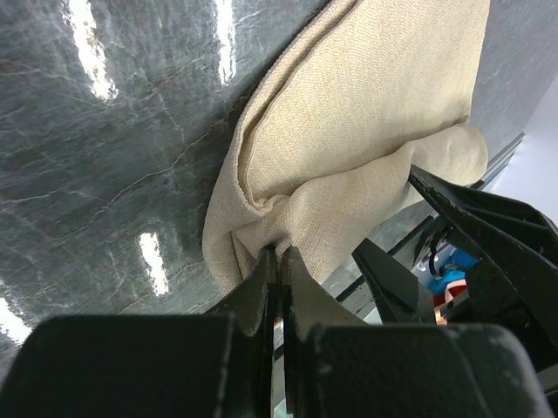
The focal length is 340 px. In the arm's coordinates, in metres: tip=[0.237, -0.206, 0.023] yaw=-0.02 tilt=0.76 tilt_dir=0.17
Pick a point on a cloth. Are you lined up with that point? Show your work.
Cloth: pixel (364, 99)
Going straight down, the gripper lands at: (249, 228)
Offset right in the image ≈ 0.074 m
Offset up in the image ≈ 0.040 m
Image right, in the arm's axes = (cos(yaw), sin(yaw)) = (cos(-0.02), sin(-0.02)) = (1.000, -0.020)
Image up, in the arm's axes = (-sin(yaw), cos(yaw)) = (0.020, 1.000)
Move = offset right · image right + offset up · image up = 0.074 · (1.000, -0.020) + 0.040 · (0.020, 1.000) = (0.075, 0.039) m
Target = tip + move = (0.237, -0.206) + (0.075, 0.039) = (0.312, -0.167) m
Length of the move = √(0.075² + 0.039²) = 0.085 m
Lined up (within 0.02 m)? 0.085 ≥ 0.02, so no
